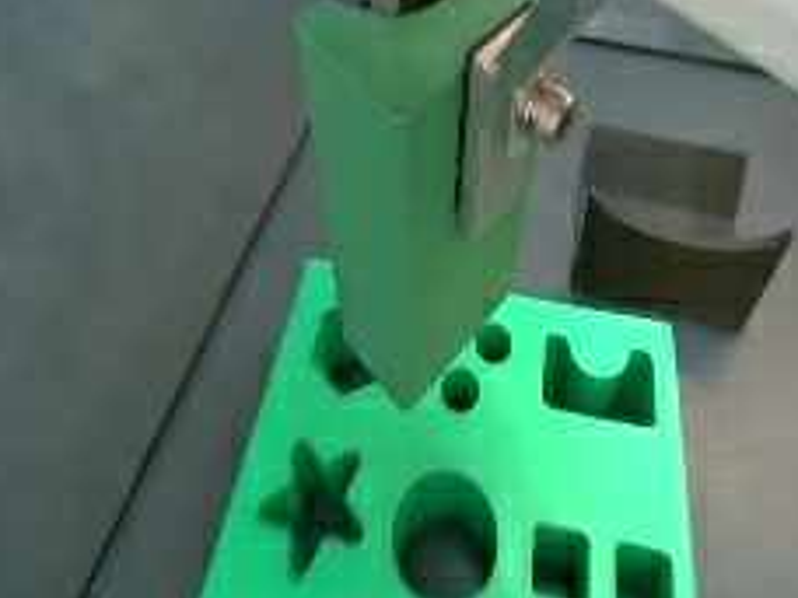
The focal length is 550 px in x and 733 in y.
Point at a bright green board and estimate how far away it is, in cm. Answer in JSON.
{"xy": [558, 445], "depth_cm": 29.3}
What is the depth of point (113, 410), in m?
0.336
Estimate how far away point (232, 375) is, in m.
0.379
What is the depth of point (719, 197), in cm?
42.6
